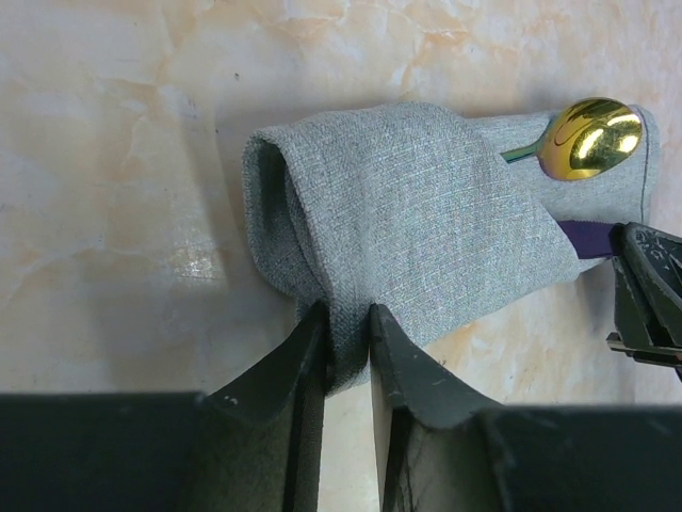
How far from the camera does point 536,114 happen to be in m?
0.218

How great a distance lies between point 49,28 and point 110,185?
0.118ft

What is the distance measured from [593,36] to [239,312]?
281mm

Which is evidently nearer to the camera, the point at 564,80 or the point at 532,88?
the point at 532,88

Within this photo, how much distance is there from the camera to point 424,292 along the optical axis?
6.18 inches

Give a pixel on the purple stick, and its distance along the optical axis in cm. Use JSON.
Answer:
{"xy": [588, 237], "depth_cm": 24.1}

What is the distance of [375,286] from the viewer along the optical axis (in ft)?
0.459

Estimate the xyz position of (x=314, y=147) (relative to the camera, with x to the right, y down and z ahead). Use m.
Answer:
(-0.007, -0.029, 0.122)

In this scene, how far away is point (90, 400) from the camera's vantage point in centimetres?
3.4

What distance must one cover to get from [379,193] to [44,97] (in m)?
0.086

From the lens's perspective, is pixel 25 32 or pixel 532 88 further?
pixel 532 88

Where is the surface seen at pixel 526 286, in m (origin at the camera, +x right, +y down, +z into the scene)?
(0.079, 0.013, 0.193)

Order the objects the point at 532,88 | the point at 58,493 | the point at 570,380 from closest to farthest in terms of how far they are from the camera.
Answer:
the point at 58,493 → the point at 532,88 → the point at 570,380

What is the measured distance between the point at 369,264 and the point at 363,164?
2.9cm

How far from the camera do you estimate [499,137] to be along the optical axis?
0.197 m

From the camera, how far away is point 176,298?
0.415ft

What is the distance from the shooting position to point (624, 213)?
274 mm

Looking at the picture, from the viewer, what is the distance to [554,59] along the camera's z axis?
0.824ft
